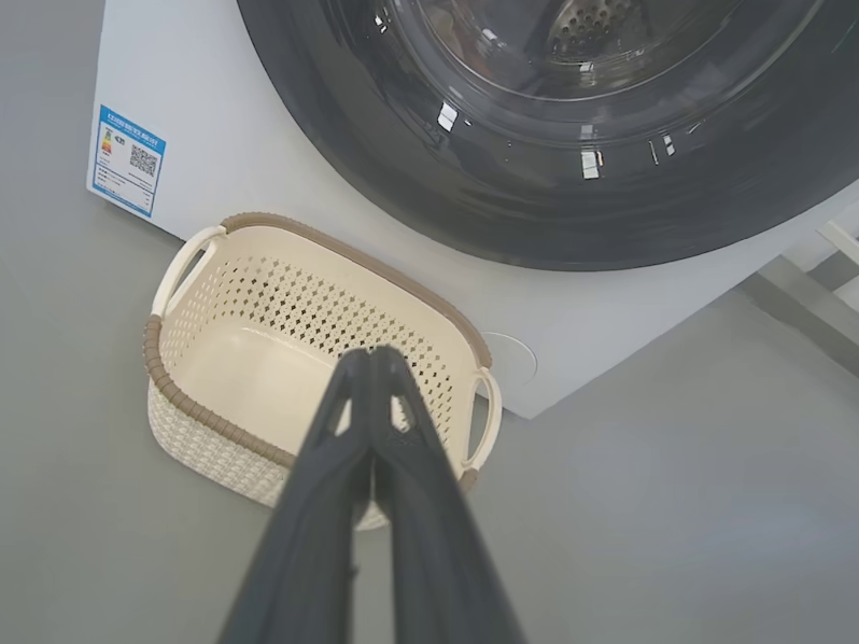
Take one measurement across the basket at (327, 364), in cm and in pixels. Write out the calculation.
Physical size ≈ 22.4 cm
Edge pixels: (259, 501), (378, 262)
Size in pixels = √((378 − 259)² + (501 − 262)²) = 267 px
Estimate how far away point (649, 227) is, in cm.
38.2
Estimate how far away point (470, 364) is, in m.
0.485
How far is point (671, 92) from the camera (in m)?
0.359
